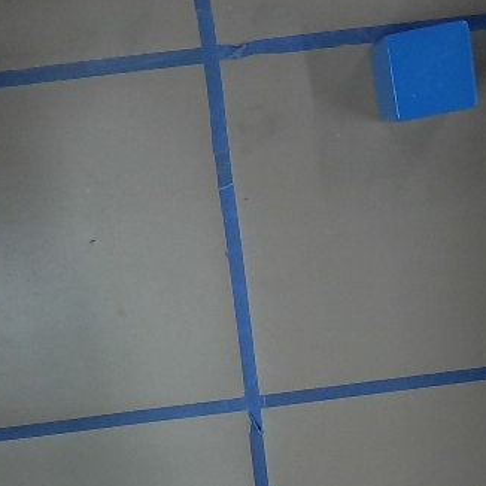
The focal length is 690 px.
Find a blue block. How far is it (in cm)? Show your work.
Position in the image: (425, 78)
Opposite edges: (374, 81), (472, 62)
Size in pixels = sqrt((472 - 374)^2 + (81 - 62)^2) = 100 px
Physical size: about 6.0 cm
Depth = focal length * physical size / size in pixels = 690 * 6.0 / 100 = 41.4 cm
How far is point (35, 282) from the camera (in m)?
0.471
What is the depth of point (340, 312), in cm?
48.6
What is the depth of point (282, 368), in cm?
49.4
